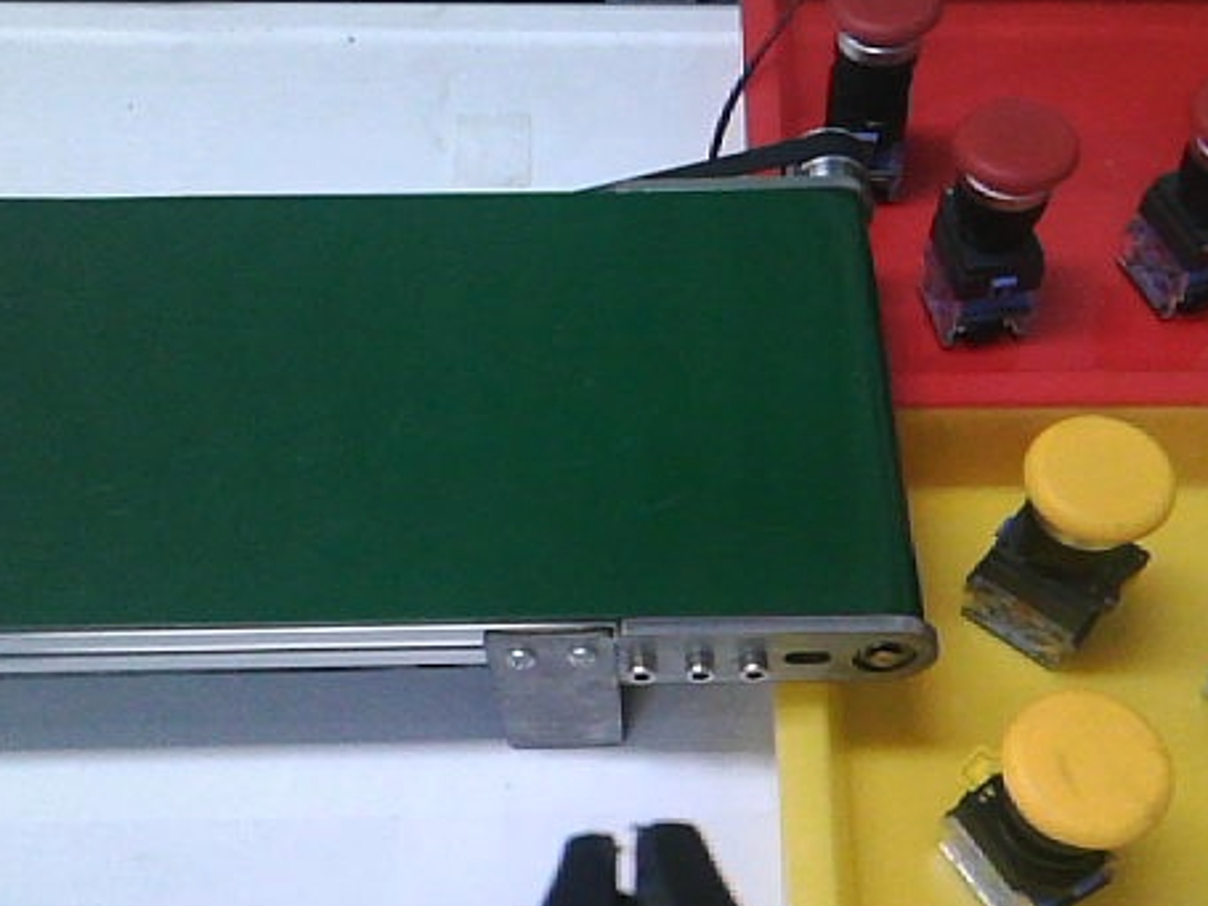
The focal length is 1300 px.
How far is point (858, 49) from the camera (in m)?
0.44
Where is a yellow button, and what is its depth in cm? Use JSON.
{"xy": [1089, 771], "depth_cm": 29.7}
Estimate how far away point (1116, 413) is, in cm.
40.8
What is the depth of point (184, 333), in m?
0.37
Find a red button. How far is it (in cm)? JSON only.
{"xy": [893, 22], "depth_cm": 43.0}
